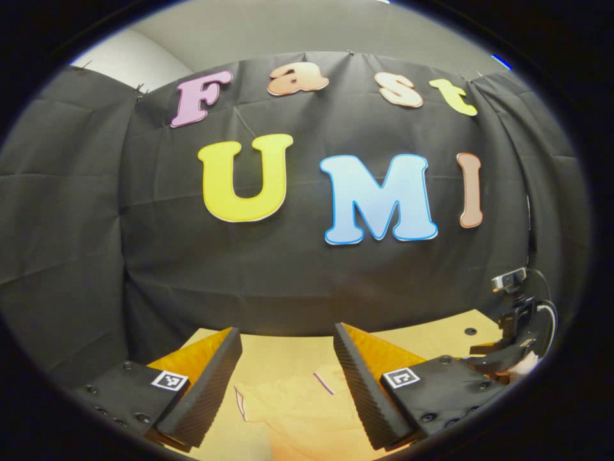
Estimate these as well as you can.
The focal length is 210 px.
Q1. Given 1.3 m, is pixel (410,195) nearer the camera than that? Return JSON.
A1. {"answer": true}

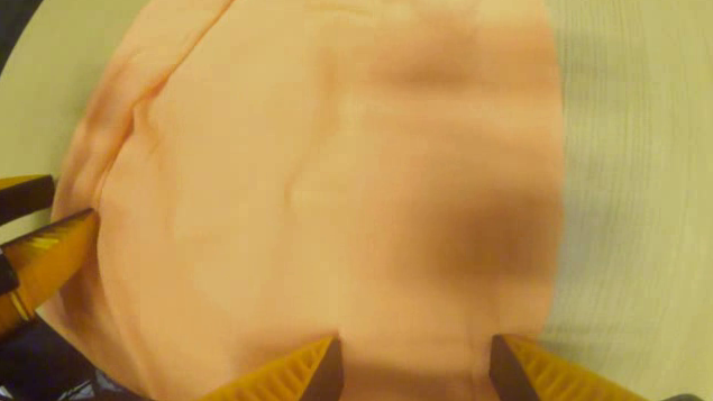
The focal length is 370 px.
Q2. Given 0.07 m, is pixel (194,363) nearer the camera than that? Return JSON.
A2. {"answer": false}

